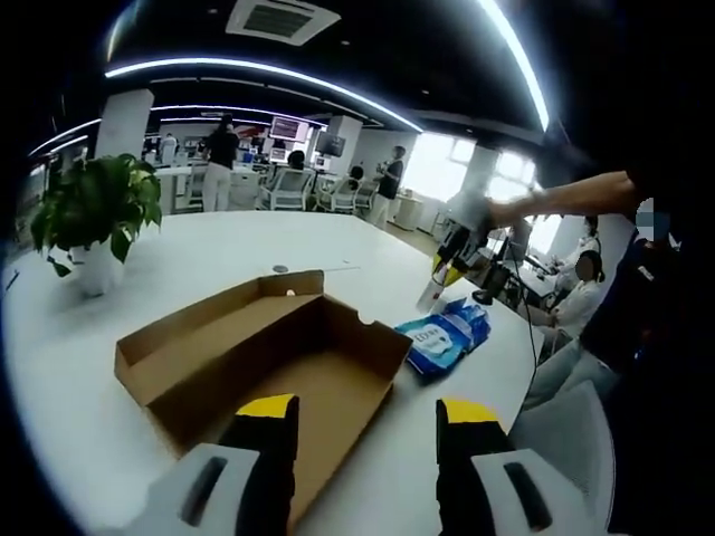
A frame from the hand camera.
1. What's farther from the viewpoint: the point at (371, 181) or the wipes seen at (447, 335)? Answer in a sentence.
In terms of distance to the camera, between the point at (371, 181) and the wipes seen at (447, 335) the larger belongs to the point at (371, 181).
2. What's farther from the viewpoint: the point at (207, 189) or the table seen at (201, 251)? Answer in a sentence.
In terms of distance to the camera, between the point at (207, 189) and the table seen at (201, 251) the larger belongs to the point at (207, 189).
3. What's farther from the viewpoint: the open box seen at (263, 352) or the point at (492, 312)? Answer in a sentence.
In terms of distance to the camera, between the open box seen at (263, 352) and the point at (492, 312) the larger belongs to the point at (492, 312).
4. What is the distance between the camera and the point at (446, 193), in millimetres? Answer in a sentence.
The z-distance from the camera to the point at (446, 193) is 4352 millimetres.
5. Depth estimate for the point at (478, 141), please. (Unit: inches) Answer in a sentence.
In camera coordinates, the point at (478, 141) has a depth of 142.7 inches.
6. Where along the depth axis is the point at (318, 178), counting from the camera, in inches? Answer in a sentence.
From where the picture was taken, the point at (318, 178) is about 133.9 inches away.
